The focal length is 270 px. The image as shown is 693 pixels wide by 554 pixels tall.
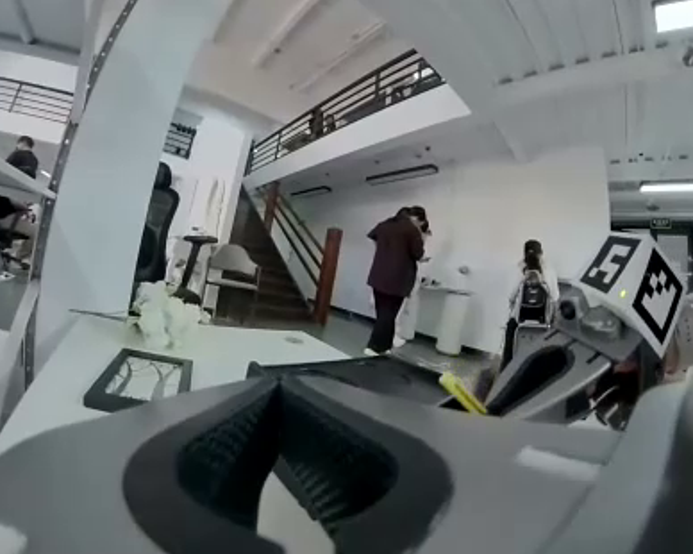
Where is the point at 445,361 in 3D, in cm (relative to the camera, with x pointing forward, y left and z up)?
(277.3, -103.0, -86.9)

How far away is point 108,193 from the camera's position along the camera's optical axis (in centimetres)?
42.6

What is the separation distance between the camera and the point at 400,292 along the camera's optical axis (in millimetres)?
2557

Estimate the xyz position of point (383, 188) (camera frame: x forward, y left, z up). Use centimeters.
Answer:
(426.2, -62.3, 141.1)

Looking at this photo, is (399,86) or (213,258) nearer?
(213,258)

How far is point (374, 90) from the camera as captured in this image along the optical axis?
3.516m

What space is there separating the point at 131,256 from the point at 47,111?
18.851 feet

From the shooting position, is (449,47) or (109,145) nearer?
(109,145)

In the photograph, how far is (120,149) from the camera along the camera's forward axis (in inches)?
16.73

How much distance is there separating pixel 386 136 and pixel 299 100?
154.70 inches

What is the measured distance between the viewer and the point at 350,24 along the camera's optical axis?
11.967 ft

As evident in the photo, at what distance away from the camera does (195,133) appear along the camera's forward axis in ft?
15.871

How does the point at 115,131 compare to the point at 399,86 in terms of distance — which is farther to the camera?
the point at 399,86

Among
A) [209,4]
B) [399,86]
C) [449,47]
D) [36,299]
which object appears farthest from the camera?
[399,86]

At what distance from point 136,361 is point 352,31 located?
5.764m

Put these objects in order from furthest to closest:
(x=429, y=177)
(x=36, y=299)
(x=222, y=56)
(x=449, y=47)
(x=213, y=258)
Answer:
(x=222, y=56) > (x=429, y=177) > (x=213, y=258) > (x=449, y=47) > (x=36, y=299)

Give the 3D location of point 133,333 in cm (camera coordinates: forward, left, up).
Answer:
(39.6, 38.7, -11.7)

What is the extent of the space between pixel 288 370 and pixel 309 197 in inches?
206.48

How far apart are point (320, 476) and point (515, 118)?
11.181 feet

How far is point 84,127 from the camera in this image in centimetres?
35.6

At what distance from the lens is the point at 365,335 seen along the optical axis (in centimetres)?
350.8

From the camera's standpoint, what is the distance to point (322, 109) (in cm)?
453.6

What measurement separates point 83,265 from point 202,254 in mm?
2132
